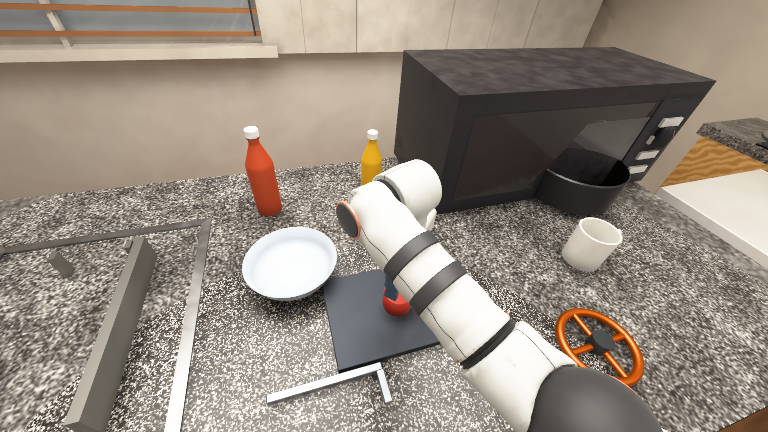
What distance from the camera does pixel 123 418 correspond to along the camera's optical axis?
437 mm

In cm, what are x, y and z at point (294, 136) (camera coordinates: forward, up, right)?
(219.6, 56.9, -64.0)

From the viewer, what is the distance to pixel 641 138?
84.1 centimetres

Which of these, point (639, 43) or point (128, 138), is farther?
point (639, 43)

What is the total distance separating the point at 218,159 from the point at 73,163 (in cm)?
80.0

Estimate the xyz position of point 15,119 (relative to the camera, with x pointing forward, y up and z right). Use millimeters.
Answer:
(1663, 523, -1998)

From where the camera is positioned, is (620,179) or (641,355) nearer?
(641,355)

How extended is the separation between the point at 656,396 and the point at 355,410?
19.40 inches

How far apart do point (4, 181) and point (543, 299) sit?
114.06 inches

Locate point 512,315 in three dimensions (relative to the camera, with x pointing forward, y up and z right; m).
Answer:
(0.600, -0.194, 0.251)

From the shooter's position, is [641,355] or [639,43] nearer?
[641,355]

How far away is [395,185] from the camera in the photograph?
1.096ft

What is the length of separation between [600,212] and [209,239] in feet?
3.258

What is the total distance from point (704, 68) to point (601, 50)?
1401 millimetres

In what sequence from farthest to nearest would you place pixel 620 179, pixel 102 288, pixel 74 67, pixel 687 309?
pixel 74 67
pixel 620 179
pixel 687 309
pixel 102 288

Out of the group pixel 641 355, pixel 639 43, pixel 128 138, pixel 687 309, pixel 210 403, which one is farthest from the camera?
pixel 639 43

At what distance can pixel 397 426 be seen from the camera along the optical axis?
45.1 centimetres

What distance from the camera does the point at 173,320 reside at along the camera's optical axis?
549 mm

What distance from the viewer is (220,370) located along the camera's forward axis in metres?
0.492

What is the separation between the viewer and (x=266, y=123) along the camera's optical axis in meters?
2.076

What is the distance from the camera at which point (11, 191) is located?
1888 millimetres

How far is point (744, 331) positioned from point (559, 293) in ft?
1.151

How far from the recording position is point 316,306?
0.587 meters
